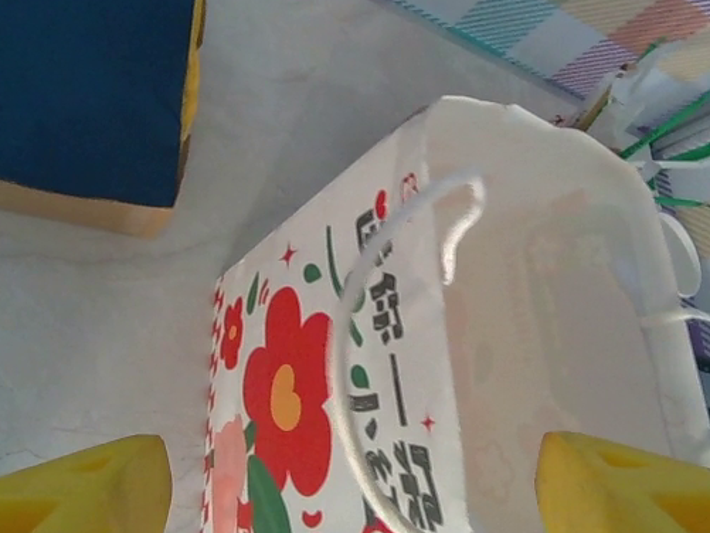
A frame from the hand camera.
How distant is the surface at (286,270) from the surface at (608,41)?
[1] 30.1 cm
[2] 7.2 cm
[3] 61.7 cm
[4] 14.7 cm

3

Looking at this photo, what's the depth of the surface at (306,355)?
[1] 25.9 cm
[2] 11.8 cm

1

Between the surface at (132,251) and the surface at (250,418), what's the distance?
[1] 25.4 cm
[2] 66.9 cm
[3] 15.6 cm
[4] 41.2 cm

3

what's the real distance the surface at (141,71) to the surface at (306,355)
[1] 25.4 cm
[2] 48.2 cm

1

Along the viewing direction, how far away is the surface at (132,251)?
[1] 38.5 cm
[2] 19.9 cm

1

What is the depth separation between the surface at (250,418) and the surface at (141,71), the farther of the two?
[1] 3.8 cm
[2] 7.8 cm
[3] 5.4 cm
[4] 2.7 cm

2

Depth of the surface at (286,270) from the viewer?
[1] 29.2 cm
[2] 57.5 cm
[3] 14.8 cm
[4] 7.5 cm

1

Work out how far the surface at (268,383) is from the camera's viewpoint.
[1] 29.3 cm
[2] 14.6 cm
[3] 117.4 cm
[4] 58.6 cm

1

